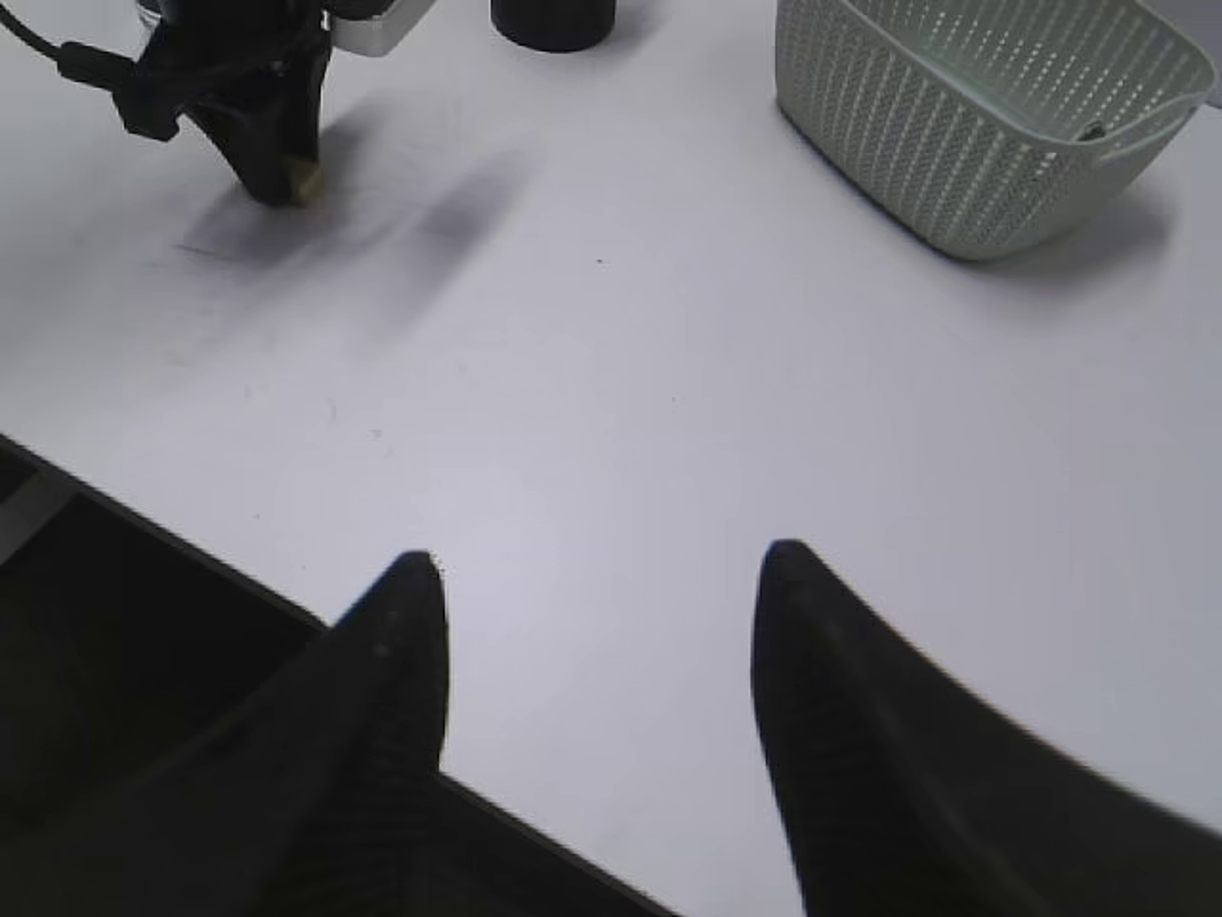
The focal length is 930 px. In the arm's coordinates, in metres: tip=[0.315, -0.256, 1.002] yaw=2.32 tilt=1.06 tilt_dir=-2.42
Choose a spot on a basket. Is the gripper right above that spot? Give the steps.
Basket: at (990, 119)
Going straight down, the gripper lands at: (567, 915)
Error right in the picture ≈ 0.183 m
Error up in the picture ≈ 0.304 m
Picture right, in the arm's axes = (cos(yaw), sin(yaw)) = (cos(2.32), sin(2.32)) = (-0.681, 0.732)
Picture up, in the arm's axes = (-sin(yaw), cos(yaw)) = (-0.732, -0.681)
Move = error right × picture right + error up × picture up = 0.183 × (-0.681, 0.732) + 0.304 × (-0.732, -0.681) = (-0.347, -0.073) m
New position = tip + move = (0.315, -0.256) + (-0.347, -0.073) = (-0.032, -0.329) m
Distance to move = √((-0.347)² + (-0.073)²) = 0.355 m
Lined up (within 0.02 m)? 0.355 ≥ 0.02, so no
